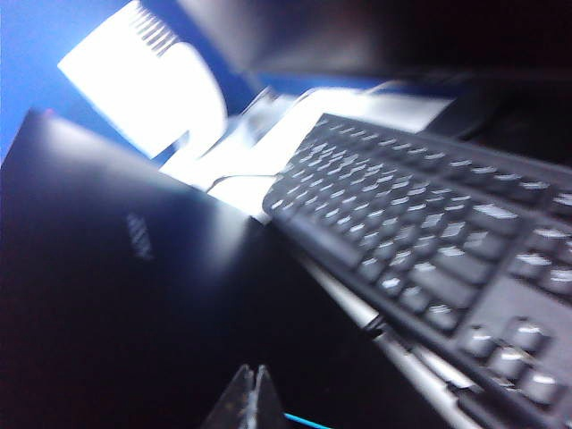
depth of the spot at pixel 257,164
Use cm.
58.9
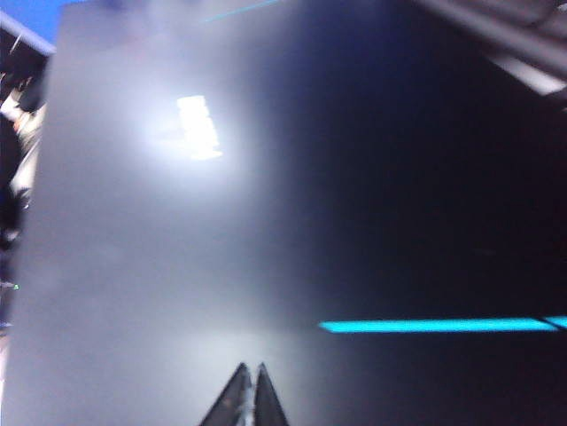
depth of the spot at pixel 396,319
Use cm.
19.4
